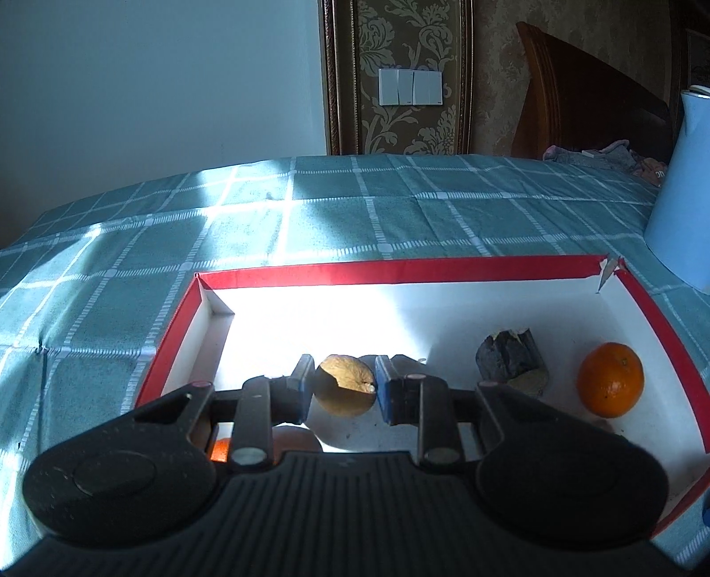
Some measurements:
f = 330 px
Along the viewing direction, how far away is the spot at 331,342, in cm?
19.6 cm
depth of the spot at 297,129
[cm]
69.2 cm
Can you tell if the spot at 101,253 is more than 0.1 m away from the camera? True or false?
True
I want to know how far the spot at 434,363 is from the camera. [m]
0.181 m
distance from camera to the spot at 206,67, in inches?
21.7 in
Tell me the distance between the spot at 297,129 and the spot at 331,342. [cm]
63.3 cm
